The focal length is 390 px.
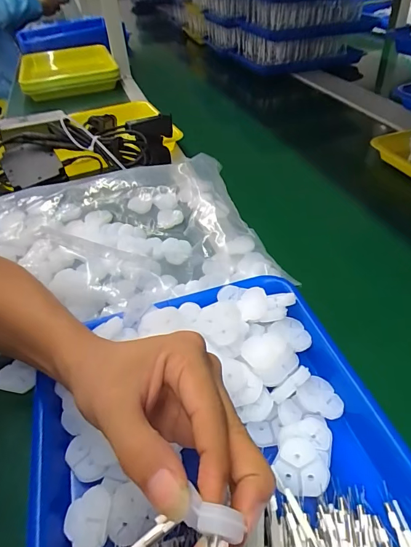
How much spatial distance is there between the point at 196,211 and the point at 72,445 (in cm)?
29.4

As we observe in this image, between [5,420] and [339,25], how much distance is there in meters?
1.182

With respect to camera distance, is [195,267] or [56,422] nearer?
[56,422]

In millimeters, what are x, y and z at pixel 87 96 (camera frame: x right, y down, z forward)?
(-313, -470, 1025)

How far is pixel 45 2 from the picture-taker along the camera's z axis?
1758mm

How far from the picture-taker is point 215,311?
1.075 feet

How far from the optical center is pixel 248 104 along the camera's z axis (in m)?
1.089

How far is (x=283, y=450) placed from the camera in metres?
0.270

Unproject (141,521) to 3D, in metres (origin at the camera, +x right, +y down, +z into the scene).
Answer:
(-0.042, 0.162, 0.252)

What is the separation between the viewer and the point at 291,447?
26.9 centimetres

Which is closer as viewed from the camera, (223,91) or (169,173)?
(169,173)

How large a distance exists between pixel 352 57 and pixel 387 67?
0.237 metres

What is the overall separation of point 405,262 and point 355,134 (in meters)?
0.582

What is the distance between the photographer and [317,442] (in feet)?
0.890

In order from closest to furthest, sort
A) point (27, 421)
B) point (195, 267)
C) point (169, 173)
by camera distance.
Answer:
point (27, 421) → point (195, 267) → point (169, 173)

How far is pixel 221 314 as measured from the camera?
0.326m

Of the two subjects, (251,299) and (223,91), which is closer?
(251,299)

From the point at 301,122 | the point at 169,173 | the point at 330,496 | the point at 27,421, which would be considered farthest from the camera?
the point at 301,122

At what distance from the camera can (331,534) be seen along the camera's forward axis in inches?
9.11

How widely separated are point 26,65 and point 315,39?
0.863 m

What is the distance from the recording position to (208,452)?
0.174 meters

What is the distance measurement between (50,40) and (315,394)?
1.441 m

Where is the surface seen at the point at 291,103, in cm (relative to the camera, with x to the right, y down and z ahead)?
(25.8, -50.7, 115.0)
